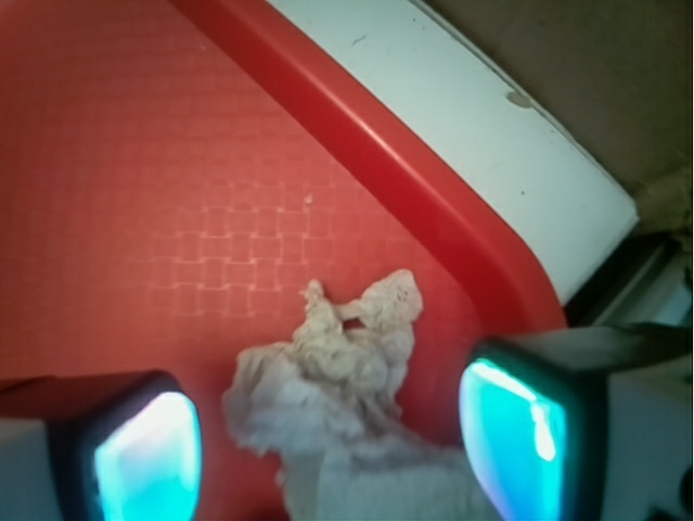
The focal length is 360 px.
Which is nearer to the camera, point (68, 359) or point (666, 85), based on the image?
point (666, 85)

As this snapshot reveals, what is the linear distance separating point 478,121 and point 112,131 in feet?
0.41

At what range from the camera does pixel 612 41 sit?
0.09 metres

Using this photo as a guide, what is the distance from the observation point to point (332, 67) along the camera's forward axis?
0.322 feet

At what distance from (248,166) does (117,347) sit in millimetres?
71

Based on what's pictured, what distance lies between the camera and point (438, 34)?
0.13 m

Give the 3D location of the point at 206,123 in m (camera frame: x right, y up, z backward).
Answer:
(-0.041, 0.047, -0.116)

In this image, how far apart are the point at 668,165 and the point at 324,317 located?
0.12 metres

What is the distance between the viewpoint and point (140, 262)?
0.368 feet

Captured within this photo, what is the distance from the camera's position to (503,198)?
0.12 m

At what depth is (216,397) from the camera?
107mm

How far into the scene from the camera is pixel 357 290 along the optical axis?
11.0 cm

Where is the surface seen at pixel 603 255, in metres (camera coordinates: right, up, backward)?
(0.095, 0.004, -0.119)

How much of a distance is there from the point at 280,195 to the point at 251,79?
41mm

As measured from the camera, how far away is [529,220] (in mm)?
119

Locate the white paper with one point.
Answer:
(337,380)

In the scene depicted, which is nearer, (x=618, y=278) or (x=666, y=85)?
(x=666, y=85)
